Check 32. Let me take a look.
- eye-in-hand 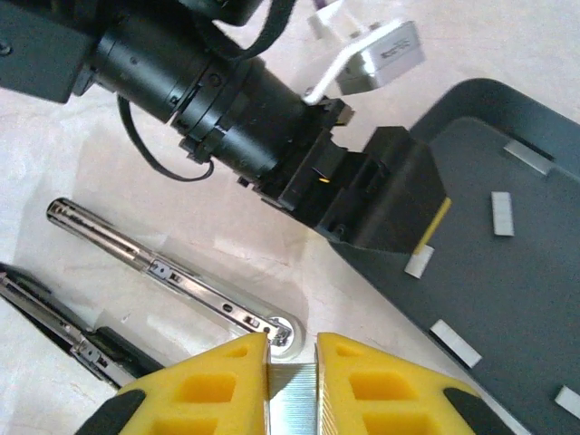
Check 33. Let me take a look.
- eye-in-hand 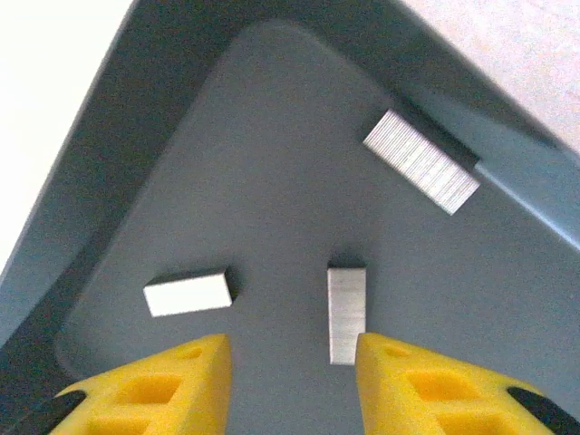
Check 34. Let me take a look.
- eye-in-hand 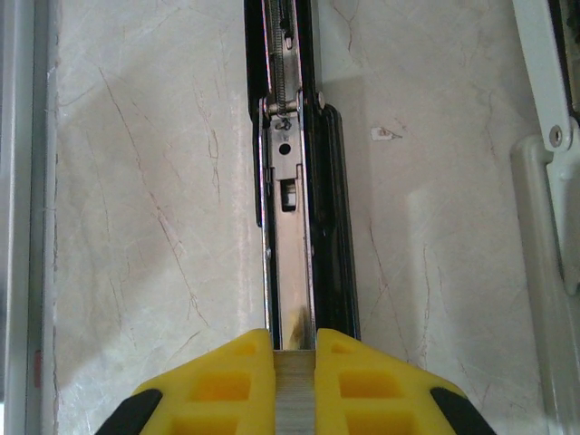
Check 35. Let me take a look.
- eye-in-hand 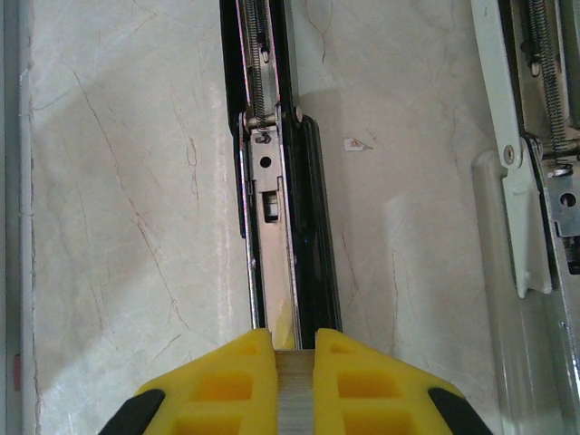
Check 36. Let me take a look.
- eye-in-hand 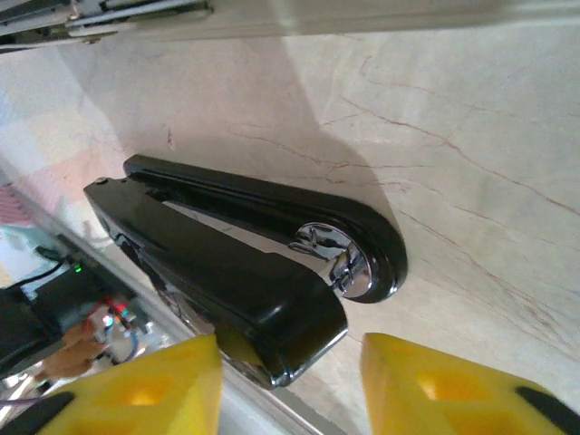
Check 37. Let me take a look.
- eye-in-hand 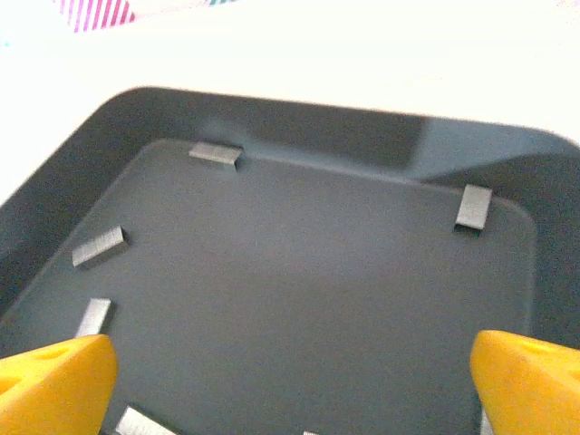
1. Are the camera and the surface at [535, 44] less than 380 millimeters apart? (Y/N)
Y
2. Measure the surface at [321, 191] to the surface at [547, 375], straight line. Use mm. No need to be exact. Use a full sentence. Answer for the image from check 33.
The straight-line distance between the surface at [321, 191] and the surface at [547, 375] is 108 millimeters.
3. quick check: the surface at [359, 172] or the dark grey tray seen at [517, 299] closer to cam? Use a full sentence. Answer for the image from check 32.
Out of the surface at [359, 172] and the dark grey tray seen at [517, 299], closest to the camera is the surface at [359, 172].
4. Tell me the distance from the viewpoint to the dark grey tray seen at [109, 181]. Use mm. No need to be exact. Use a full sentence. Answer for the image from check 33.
Judging by eye, the dark grey tray seen at [109, 181] is 106 millimeters from the camera.
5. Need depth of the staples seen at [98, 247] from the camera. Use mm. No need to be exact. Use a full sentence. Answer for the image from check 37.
The distance between the lens and the staples seen at [98, 247] is 207 millimeters.
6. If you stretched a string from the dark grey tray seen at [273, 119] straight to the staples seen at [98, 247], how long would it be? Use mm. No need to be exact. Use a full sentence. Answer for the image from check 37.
The distance from the dark grey tray seen at [273, 119] to the staples seen at [98, 247] is 128 millimeters.
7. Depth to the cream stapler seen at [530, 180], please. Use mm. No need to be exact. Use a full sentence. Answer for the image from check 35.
The camera is separated from the cream stapler seen at [530, 180] by 101 millimeters.
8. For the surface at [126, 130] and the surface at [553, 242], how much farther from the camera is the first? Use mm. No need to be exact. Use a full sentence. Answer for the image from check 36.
The front-to-back separation from the surface at [553, 242] back to the surface at [126, 130] is 106 millimeters.
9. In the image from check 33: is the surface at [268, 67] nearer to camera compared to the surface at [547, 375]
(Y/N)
Y
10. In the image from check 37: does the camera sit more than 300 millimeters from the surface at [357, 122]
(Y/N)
N
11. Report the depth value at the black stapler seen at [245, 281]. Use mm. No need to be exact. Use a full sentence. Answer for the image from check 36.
The black stapler seen at [245, 281] has a depth from the camera of 92 millimeters.
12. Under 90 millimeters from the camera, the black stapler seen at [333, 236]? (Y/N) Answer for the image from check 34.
N
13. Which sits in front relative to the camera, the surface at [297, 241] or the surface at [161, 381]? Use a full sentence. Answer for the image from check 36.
Out of the surface at [297, 241] and the surface at [161, 381], closest to the camera is the surface at [161, 381].
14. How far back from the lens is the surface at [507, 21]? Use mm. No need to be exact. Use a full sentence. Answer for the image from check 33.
Looking through the camera, the surface at [507, 21] is about 99 millimeters away.
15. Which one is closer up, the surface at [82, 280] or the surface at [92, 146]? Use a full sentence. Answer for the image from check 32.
For the surface at [82, 280] versus the surface at [92, 146], closer to the camera is the surface at [82, 280].
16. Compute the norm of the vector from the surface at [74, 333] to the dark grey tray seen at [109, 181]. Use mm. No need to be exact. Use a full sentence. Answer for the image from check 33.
The dark grey tray seen at [109, 181] lies at a distance from the surface at [74, 333] of about 82 millimeters.
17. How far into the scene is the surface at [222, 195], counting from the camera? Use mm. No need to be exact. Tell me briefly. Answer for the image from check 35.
The depth of the surface at [222, 195] is 154 millimeters.
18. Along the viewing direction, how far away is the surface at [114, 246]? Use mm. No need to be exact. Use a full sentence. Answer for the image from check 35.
The image puts the surface at [114, 246] at a depth of 167 millimeters.
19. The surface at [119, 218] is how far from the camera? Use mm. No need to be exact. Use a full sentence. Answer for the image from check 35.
Seen from the camera, the surface at [119, 218] lies at a depth of 166 millimeters.
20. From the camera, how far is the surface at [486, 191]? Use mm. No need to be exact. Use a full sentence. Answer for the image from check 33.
The z-distance from the camera to the surface at [486, 191] is 114 millimeters.
